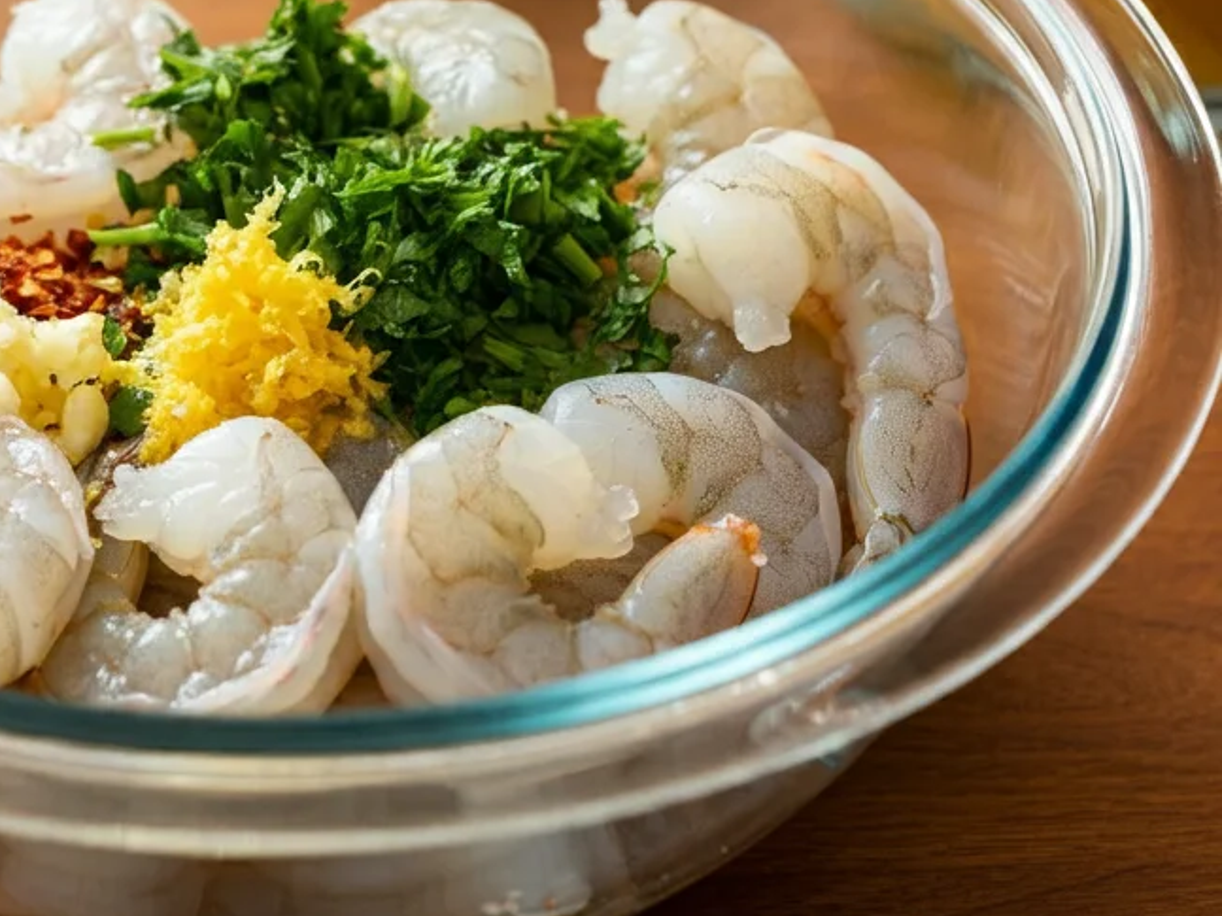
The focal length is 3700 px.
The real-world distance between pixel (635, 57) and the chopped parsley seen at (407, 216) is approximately 5.1 cm.
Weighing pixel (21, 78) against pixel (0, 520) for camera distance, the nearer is pixel (0, 520).
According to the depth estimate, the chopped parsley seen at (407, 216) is 48.6 cm from the camera.
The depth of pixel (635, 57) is 51.7 cm.
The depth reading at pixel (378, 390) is 47.6 cm.
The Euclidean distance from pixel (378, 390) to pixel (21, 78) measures 8.2 cm.
